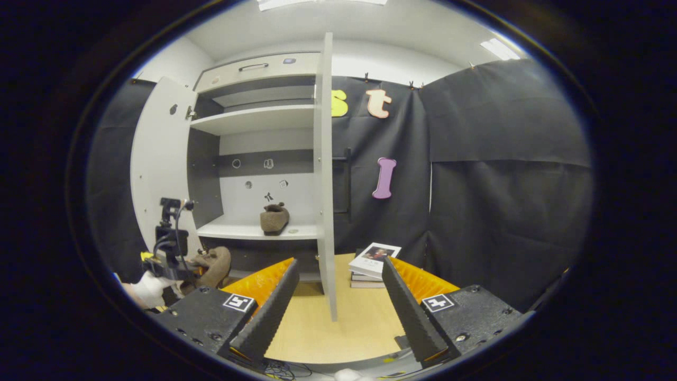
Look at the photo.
From the lens, point 259,262 is about 59.6 cm away.
Point 408,123 is at a depth of 103.2 cm.
The camera sees the wooden floor near 355,322 at a depth of 42.3 cm.
